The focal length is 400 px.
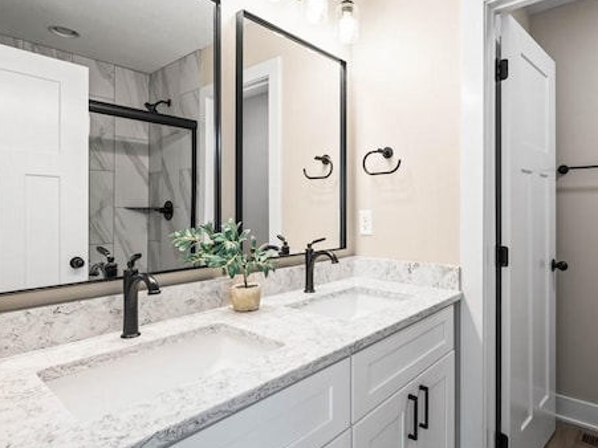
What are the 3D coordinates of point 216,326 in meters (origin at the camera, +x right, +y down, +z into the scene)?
(-0.24, 0.30, 1.23)

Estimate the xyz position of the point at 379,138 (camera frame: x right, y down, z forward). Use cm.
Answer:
(39, -41, 187)

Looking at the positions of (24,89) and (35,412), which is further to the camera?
(24,89)

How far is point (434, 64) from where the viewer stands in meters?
1.65

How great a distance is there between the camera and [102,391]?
3.26ft

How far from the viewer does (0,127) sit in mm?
1010

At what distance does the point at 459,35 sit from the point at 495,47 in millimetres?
152

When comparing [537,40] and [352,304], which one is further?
[537,40]

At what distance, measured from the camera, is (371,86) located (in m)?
1.89

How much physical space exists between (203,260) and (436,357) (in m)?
0.90

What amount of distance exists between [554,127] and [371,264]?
1.29 metres

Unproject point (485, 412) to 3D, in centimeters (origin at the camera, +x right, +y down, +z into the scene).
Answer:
(75, 75, 156)

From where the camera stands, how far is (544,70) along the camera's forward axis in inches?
73.1

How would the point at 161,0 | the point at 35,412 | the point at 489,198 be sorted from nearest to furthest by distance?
the point at 35,412 < the point at 161,0 < the point at 489,198

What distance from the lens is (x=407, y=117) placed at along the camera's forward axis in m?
1.75

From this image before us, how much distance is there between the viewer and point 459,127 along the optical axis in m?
1.58

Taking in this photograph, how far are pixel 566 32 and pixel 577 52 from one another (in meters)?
0.14

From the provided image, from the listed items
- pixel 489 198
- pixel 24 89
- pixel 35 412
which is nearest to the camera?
pixel 35 412

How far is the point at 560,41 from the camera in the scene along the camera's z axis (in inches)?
85.3

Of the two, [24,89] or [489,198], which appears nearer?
[24,89]

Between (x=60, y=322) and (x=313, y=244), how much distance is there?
37.4 inches

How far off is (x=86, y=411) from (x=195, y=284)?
48 centimetres

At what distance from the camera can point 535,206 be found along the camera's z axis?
180 centimetres
